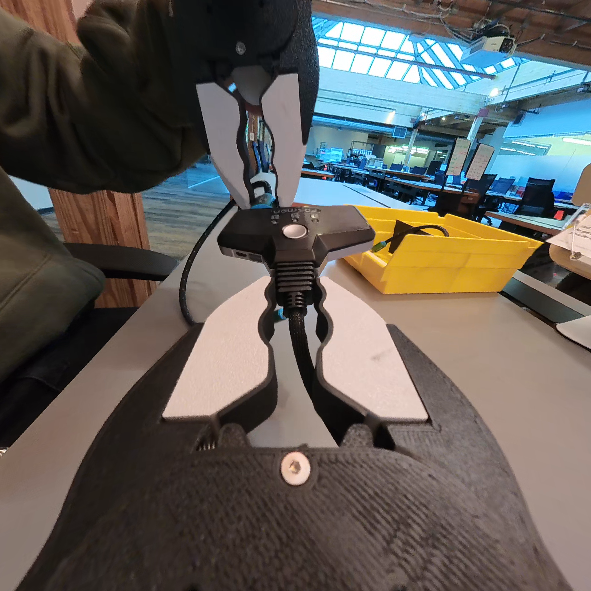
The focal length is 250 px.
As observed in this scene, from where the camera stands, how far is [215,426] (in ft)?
0.21

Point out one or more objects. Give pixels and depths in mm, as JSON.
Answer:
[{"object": "grey table", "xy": [464, 335], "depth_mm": 326}, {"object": "yellow bin", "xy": [448, 252], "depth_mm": 377}, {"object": "switch", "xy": [295, 233], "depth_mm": 151}]

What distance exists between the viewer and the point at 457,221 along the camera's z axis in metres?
0.56

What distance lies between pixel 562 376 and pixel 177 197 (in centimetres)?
457.9

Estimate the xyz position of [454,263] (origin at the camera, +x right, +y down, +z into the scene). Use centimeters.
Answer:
(25.3, -5.1, 39.5)

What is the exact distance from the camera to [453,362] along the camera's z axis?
0.907 ft

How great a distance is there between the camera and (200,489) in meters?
0.05

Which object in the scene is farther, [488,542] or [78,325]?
[78,325]

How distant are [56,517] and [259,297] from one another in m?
0.16

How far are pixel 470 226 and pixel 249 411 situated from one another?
0.64 metres

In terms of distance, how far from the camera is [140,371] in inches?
8.27

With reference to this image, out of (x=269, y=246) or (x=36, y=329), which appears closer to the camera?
(x=269, y=246)

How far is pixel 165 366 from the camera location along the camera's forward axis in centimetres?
7.6

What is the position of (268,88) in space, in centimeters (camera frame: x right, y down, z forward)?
(-1.8, -13.7, 16.4)

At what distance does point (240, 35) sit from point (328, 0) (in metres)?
5.76

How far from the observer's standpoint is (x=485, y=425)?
6.2 cm

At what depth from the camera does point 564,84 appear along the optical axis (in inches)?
190.36

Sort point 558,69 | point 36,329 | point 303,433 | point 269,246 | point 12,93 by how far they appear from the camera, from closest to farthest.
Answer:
point 269,246
point 303,433
point 36,329
point 12,93
point 558,69
